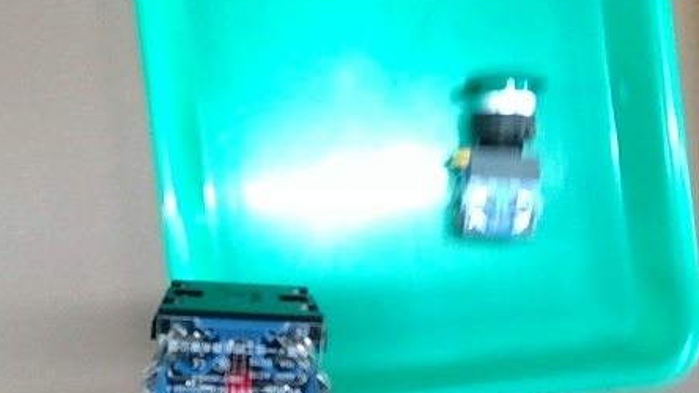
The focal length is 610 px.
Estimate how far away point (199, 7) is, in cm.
32.1
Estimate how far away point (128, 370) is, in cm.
33.0
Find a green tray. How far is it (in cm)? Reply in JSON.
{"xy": [321, 13], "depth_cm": 31.7}
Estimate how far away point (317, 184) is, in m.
0.320
